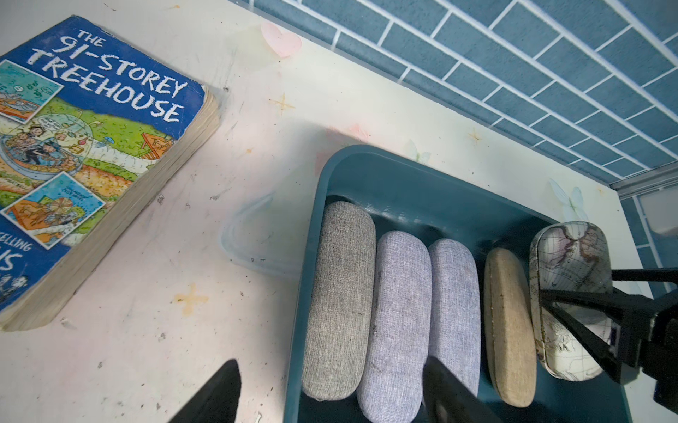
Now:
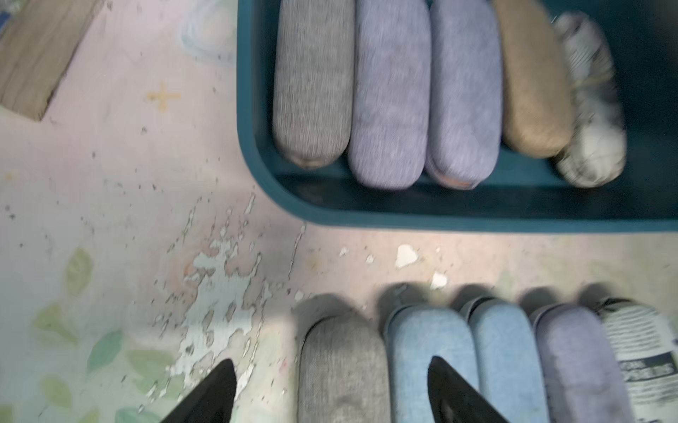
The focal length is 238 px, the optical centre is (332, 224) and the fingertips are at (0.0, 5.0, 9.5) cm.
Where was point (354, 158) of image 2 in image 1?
[364, 400]
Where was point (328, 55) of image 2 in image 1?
[354, 302]
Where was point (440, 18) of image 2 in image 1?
[439, 270]
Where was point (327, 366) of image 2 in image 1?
out of view
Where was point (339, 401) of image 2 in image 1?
out of view
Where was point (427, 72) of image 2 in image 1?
[428, 321]
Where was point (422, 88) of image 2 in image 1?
[425, 337]
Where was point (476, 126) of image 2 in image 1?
[464, 373]
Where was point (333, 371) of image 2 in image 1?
out of view
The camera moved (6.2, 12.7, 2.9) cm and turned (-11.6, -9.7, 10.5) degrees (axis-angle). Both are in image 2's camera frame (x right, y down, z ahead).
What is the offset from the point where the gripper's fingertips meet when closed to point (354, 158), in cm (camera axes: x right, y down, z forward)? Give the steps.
Same point in image 1: (364, 400)
Lens distortion: small, but non-square pixels can throw off triangulation
Depth: about 17.4 cm
Right of the camera: about 1.6 cm
Down from the camera: about -4.5 cm
From the fingertips = (right, down, depth) - fingertips = (1.6, -4.5, 17.4) - (0.0, 5.0, 9.5) = (1.6, -9.5, 7.9) cm
Would the fingertips close on that exact spot? no
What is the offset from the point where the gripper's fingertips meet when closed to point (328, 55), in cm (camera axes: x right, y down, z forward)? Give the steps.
Same point in image 1: (354, 302)
Lens distortion: small, but non-square pixels can throw off triangulation
Depth: about 17.1 cm
Right of the camera: about -0.2 cm
Down from the camera: about -11.4 cm
From the fingertips = (right, down, depth) - fingertips = (-0.2, -11.4, 17.1) - (0.0, 5.0, 9.5) = (-0.2, -16.4, 7.6) cm
Would the fingertips close on that exact spot? no
